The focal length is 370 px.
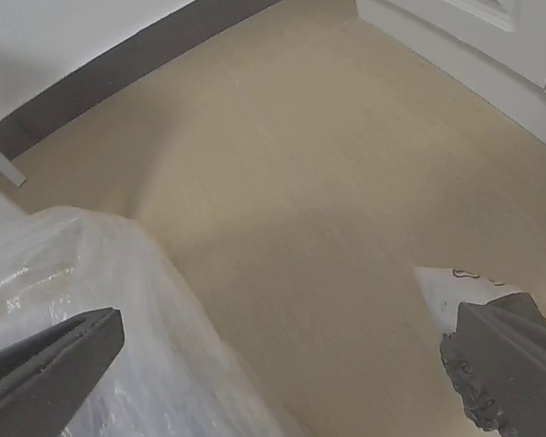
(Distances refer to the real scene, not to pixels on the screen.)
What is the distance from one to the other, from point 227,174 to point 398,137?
0.238 metres

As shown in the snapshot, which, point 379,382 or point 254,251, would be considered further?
point 254,251

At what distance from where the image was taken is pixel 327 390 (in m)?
0.338

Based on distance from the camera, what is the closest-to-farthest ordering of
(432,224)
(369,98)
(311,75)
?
1. (432,224)
2. (369,98)
3. (311,75)

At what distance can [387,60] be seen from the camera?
523mm

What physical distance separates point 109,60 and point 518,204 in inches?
29.46

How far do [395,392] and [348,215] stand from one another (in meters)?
0.194

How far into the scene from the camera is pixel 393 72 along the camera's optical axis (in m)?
0.506

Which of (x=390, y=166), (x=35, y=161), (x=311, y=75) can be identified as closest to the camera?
(x=390, y=166)

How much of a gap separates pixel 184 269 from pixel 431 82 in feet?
1.391

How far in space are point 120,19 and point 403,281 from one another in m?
0.671

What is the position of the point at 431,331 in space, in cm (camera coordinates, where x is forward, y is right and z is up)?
(33.2, 14.7, -11.1)

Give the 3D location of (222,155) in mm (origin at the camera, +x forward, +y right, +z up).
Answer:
(529, -74, 90)

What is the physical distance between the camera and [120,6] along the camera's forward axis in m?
0.595

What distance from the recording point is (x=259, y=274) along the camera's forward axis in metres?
0.420

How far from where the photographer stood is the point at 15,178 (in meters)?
0.648

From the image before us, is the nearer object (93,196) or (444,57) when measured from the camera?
(444,57)

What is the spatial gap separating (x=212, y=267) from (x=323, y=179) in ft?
0.563

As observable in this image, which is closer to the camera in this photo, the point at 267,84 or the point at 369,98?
the point at 369,98

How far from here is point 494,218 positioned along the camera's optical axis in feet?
1.174

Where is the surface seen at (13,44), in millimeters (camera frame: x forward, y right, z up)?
(558, -508, 305)

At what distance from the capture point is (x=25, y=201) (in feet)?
2.064

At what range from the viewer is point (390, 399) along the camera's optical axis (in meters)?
0.317
